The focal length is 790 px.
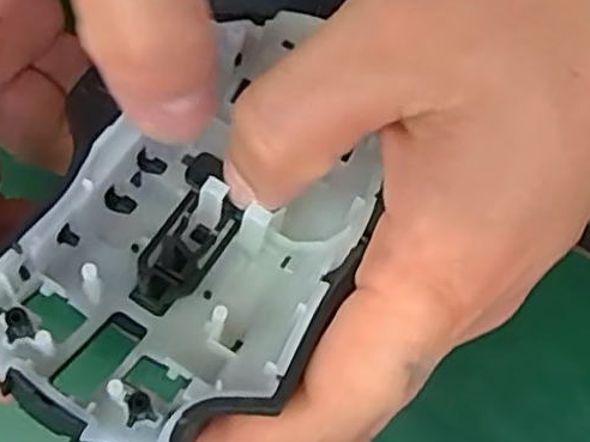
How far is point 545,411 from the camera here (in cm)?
23.5

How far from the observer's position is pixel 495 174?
15.7cm

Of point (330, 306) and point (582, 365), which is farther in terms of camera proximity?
point (582, 365)

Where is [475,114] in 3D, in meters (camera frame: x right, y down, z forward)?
(0.036, -0.021, 0.158)

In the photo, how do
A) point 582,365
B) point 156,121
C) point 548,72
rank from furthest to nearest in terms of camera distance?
point 582,365
point 156,121
point 548,72

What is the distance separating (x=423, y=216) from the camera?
15.9cm

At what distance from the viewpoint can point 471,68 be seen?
0.516ft

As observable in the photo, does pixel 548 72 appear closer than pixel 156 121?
Yes

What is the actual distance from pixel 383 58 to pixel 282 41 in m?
0.054

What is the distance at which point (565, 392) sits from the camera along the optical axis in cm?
23.6

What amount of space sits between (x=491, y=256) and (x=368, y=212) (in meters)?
0.035

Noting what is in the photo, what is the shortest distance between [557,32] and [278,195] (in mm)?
70

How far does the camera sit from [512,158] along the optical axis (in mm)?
157

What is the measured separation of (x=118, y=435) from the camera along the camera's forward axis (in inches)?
6.39

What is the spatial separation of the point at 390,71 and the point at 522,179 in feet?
0.113

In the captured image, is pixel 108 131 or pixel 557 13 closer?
pixel 557 13

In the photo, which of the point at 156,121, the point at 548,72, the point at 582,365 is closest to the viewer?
the point at 548,72

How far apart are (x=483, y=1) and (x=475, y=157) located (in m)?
0.031

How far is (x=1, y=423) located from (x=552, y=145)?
173mm

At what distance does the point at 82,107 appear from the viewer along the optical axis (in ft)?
0.606

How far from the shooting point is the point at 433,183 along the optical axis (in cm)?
15.9

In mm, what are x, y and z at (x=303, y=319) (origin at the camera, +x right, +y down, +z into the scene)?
(2, 21, 171)

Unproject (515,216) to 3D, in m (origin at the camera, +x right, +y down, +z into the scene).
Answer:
(0.044, -0.001, 0.160)
